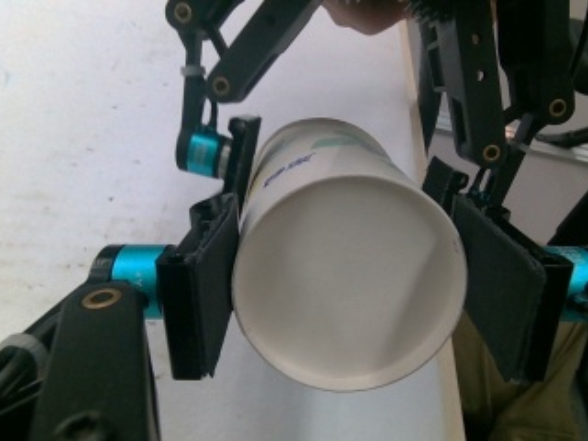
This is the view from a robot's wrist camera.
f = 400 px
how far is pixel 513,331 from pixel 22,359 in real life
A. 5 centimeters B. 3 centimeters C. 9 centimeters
C.
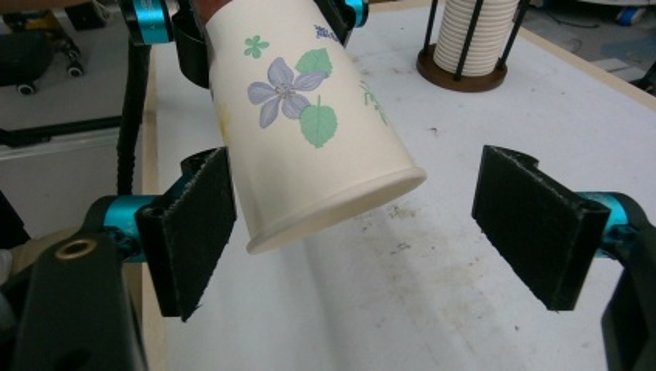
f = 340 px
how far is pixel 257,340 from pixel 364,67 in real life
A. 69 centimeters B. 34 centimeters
B.
